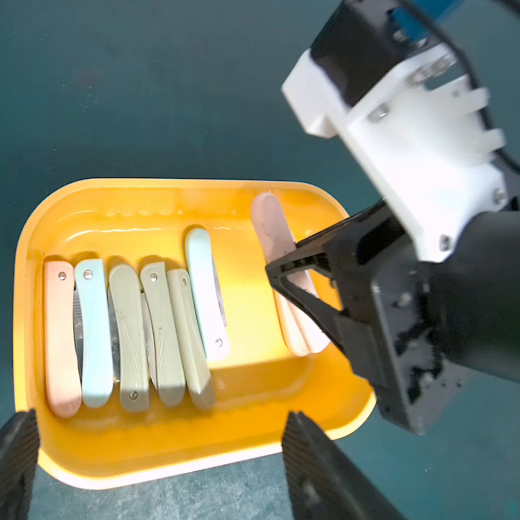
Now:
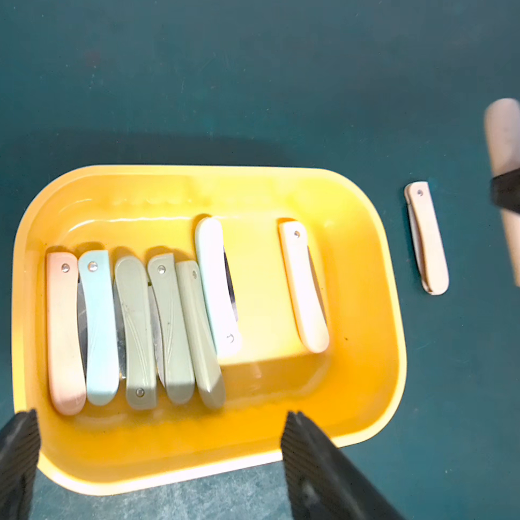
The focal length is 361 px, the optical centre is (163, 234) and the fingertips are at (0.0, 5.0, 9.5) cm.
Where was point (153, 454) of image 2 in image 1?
[146, 452]
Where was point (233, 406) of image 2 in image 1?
[222, 407]
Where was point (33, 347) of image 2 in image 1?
[31, 352]
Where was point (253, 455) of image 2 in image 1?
[241, 451]
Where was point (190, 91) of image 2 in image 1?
[179, 110]
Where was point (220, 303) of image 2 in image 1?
[209, 309]
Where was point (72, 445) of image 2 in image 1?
[69, 445]
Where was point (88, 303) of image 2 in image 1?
[84, 309]
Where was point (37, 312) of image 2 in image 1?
[35, 318]
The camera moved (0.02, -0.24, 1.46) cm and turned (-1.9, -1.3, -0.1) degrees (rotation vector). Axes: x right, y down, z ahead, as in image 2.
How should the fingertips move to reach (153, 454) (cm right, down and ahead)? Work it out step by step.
In image 1: (146, 452)
Lens distortion: small
With the camera's turn undone = (146, 452) rotated by (1.9, 1.3, 0.1) degrees = (154, 436)
Disparity in y = 436 - 454 = -18 px
Pixels from centre = 436 - 234 = 202 px
Depth = (focal length × move down - pixels from centre × move ahead) / disparity = (361 × (-0.24) - 202 × 1.46) / (-18) = (-86.64 - 294.92) / (-18) = -381.56 / (-18) = 21.2 cm
Right of the camera ≈ -0.6 cm
Down from the camera ≈ 12.2 cm
From the fingertips = (right, down, depth) - fingertips = (-0.6, 12.2, 21.2) - (0.0, 5.0, 9.5) = (-0.6, 7.2, 11.7) cm
Between the fingers? no
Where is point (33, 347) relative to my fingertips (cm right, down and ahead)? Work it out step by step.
In image 1: (31, 352)
Lens distortion: small, but non-square pixels can throw off triangulation
Estimated depth ≈ 20.7 cm
Right of the camera ≈ -7.5 cm
Down from the camera ≈ 6.1 cm
From the fingertips = (right, down, depth) - fingertips = (-7.5, 6.1, 20.7) - (0.0, 5.0, 9.5) = (-7.5, 1.1, 11.2) cm
Between the fingers? no
